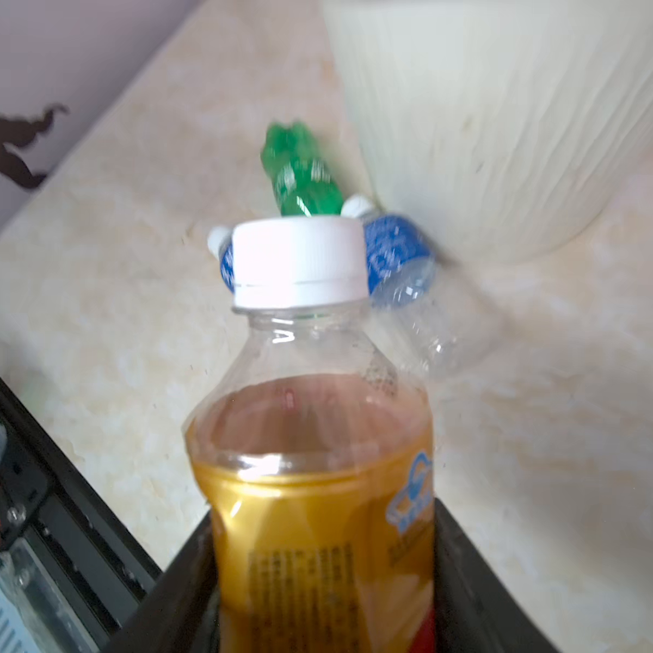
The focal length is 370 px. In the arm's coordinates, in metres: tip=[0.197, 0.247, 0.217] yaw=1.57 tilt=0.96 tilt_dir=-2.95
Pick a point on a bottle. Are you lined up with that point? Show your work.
Bottle: pixel (295, 549)
Spot straight below the gripper: (321, 519)
Gap right in the picture ≈ 0.003 m
Gap up in the picture ≈ -0.004 m
Picture right, in the arm's axes = (cos(yaw), sin(yaw)) = (cos(1.57), sin(1.57)) = (0.001, 1.000)
Picture up, in the arm's axes = (-sin(yaw), cos(yaw)) = (-1.000, 0.001)
Move = gap right × picture right + gap up × picture up = 0.003 × (0.001, 1.000) + (-0.004) × (-1.000, 0.001) = (0.004, 0.003) m
Target = tip + move = (0.197, 0.247) + (0.004, 0.003) = (0.201, 0.250) m
Length of the move = √(0.004² + 0.003²) = 0.005 m
Lined up (within 0.02 m)? 0.005 < 0.02, so yes
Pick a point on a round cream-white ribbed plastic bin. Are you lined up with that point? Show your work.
Round cream-white ribbed plastic bin: pixel (510, 103)
Spot straight below the gripper: (321, 519)
Gap right in the picture ≈ 0.085 m
Gap up in the picture ≈ 0.163 m
Picture right, in the arm's axes = (cos(yaw), sin(yaw)) = (cos(1.57), sin(1.57)) = (0.001, 1.000)
Picture up, in the arm's axes = (-sin(yaw), cos(yaw)) = (-1.000, 0.001)
Move = gap right × picture right + gap up × picture up = 0.085 × (0.001, 1.000) + 0.163 × (-1.000, 0.001) = (-0.163, 0.085) m
Target = tip + move = (0.197, 0.247) + (-0.163, 0.085) = (0.034, 0.332) m
Length of the move = √((-0.163)² + 0.085²) = 0.184 m
Lined up (within 0.02 m)? 0.184 ≥ 0.02, so no
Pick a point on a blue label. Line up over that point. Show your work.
Blue label: pixel (397, 243)
Spot straight below the gripper: (321, 519)
Gap right in the picture ≈ 0.024 m
Gap up in the picture ≈ 0.171 m
Picture right, in the arm's axes = (cos(yaw), sin(yaw)) = (cos(1.57), sin(1.57)) = (0.001, 1.000)
Picture up, in the arm's axes = (-sin(yaw), cos(yaw)) = (-1.000, 0.001)
Move = gap right × picture right + gap up × picture up = 0.024 × (0.001, 1.000) + 0.171 × (-1.000, 0.001) = (-0.171, 0.024) m
Target = tip + move = (0.197, 0.247) + (-0.171, 0.024) = (0.026, 0.271) m
Length of the move = √((-0.171)² + 0.024²) = 0.173 m
Lined up before moving (within 0.02 m)? 0.173 ≥ 0.02, so no
